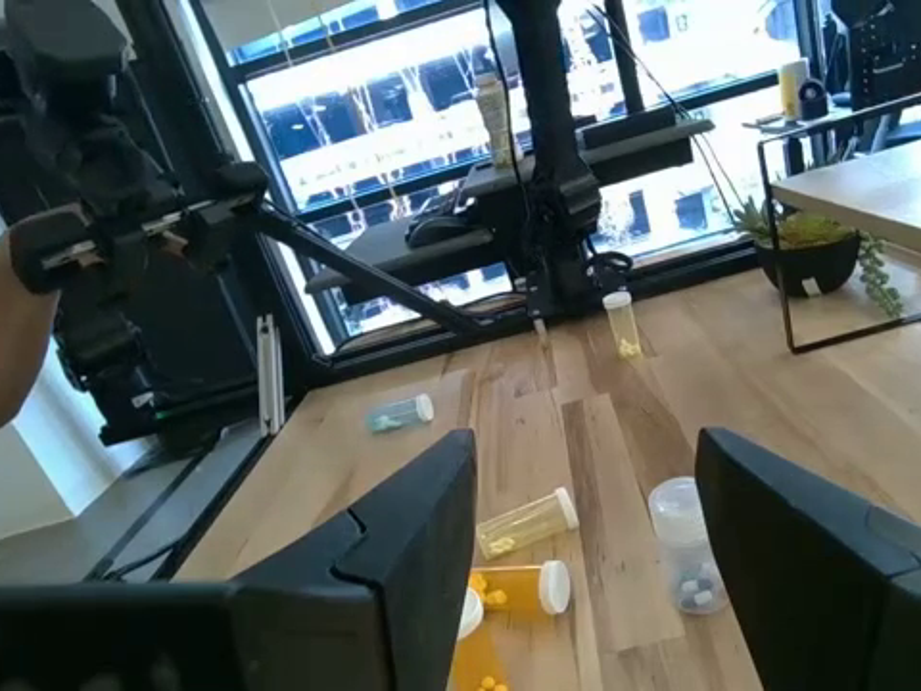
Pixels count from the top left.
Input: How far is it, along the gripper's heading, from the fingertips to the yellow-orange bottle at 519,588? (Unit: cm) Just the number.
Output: 17.3
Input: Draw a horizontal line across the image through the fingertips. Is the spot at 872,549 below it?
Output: yes
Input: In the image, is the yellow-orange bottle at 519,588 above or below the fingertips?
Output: below
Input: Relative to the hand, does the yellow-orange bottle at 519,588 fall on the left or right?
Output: left
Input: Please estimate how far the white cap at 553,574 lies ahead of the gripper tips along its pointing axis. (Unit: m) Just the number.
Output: 0.169
